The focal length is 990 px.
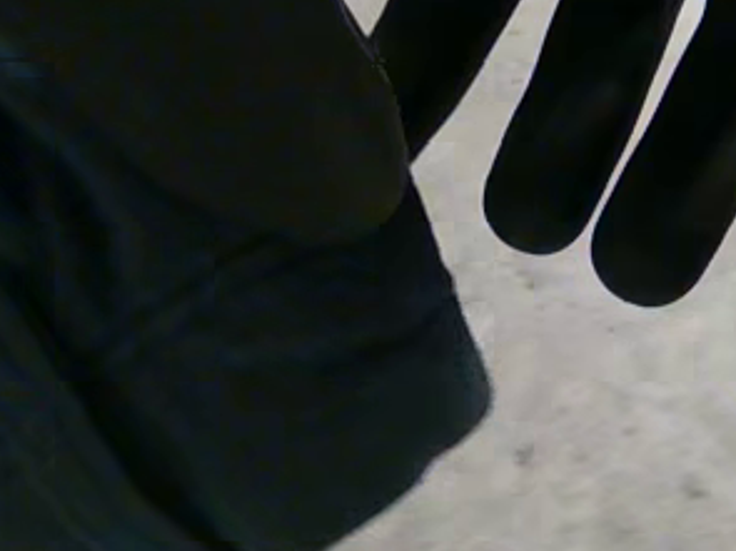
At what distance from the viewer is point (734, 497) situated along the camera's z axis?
581 mm

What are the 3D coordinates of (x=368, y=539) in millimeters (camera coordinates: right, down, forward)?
(0, 150, 558)

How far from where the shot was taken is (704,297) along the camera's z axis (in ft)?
2.06

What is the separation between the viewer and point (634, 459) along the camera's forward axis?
1.919ft

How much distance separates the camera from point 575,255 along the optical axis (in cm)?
63.0

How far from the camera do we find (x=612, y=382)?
1.974 ft

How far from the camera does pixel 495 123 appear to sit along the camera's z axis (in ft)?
2.17

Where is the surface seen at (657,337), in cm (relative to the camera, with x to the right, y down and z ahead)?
(18.6, 4.0, 61.5)

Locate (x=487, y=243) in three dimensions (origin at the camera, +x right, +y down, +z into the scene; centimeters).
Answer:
(7.7, -2.1, 62.8)

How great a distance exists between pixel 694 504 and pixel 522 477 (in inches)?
4.34

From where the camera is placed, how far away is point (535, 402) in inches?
23.36

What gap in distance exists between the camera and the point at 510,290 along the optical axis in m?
0.62

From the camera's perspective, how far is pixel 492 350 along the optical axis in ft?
1.98
